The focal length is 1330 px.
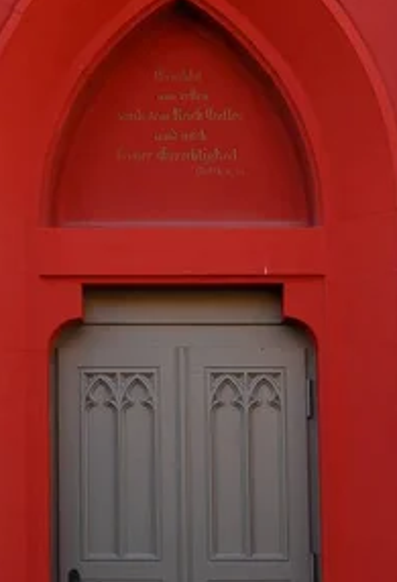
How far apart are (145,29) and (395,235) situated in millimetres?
1614

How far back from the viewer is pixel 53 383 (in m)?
6.14

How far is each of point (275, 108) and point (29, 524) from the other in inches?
89.1

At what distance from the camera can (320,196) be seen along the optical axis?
241 inches

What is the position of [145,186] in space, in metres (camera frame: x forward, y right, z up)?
(6.32, -0.25, 0.49)

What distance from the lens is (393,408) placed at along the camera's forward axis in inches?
225

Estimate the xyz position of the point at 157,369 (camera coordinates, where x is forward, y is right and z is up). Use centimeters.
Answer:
(620, -19, -37)

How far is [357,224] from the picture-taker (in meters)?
5.96

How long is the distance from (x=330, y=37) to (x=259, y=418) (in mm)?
1750

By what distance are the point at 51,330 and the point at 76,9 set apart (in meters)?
1.45

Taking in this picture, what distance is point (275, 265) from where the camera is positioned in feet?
19.7

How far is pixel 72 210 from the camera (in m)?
6.31

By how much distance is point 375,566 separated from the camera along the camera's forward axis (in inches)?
225

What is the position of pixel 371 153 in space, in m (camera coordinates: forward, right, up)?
(5.92, 0.76, 0.60)

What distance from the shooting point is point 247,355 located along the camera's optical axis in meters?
6.21

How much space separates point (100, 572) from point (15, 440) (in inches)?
31.0

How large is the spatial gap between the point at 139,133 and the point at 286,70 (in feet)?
2.46

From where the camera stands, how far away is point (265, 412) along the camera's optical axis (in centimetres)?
619
